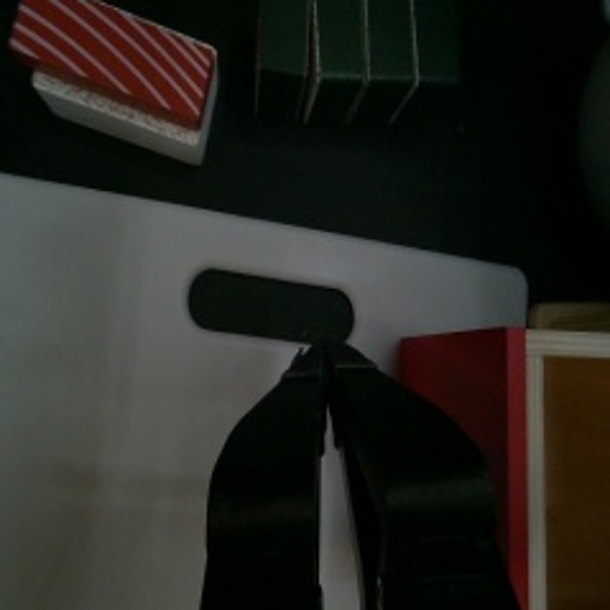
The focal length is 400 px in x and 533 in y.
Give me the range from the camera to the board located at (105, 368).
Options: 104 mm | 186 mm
186 mm
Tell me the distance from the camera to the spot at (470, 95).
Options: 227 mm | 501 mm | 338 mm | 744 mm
227 mm
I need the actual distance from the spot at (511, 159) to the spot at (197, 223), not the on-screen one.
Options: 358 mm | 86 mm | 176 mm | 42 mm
176 mm
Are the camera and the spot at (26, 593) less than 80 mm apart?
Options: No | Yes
No
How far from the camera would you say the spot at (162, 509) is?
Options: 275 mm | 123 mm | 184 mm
184 mm
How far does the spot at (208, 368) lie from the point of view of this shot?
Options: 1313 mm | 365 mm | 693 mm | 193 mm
193 mm
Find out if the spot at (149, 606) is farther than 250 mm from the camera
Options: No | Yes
No
